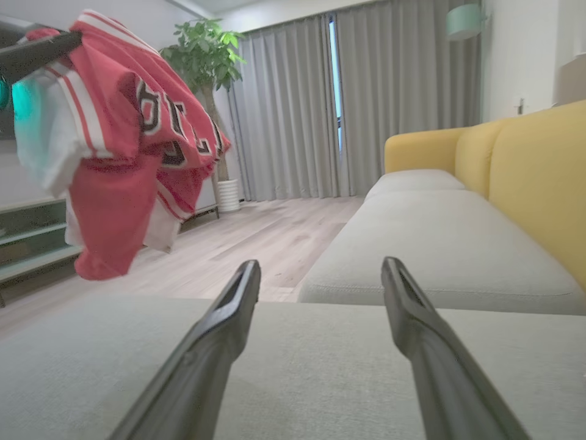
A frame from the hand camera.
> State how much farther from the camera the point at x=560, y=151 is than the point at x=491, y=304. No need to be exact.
roughly 19 cm
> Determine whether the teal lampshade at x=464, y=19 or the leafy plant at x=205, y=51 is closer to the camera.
the teal lampshade
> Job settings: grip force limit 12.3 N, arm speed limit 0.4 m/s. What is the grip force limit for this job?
The grip force limit is 12.3 N.
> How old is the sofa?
Can't tell from the photo.
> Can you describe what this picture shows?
A living room with a yellow and pale grey sofa, closed grey curtains and a potted plant, with a red and white garment held up by a dark gripper on the left and two gripper fingers in the foreground.
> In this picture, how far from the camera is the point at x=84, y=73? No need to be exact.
roughly 27 cm
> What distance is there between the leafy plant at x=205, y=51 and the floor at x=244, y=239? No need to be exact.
roughly 203 cm
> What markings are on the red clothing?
It has dark lettering with pale outlines, and red and white striped trim.
